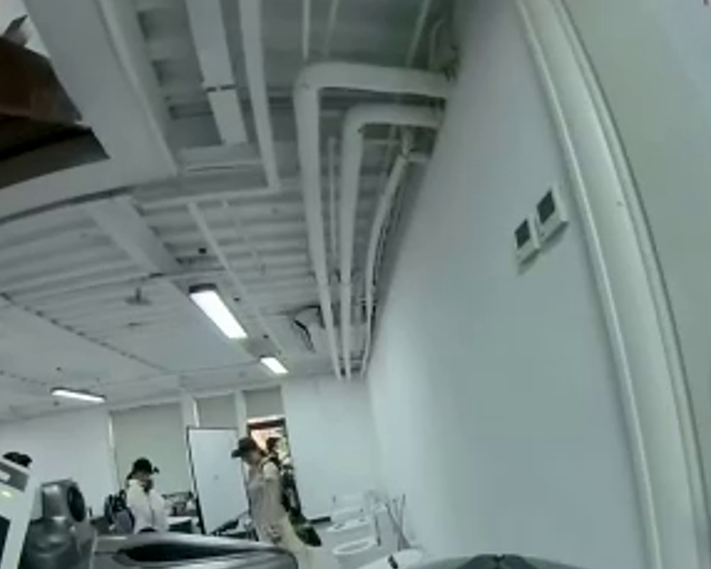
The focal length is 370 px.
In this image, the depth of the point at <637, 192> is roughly 427mm.
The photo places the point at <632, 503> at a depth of 390mm.
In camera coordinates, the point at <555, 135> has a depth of 627mm.
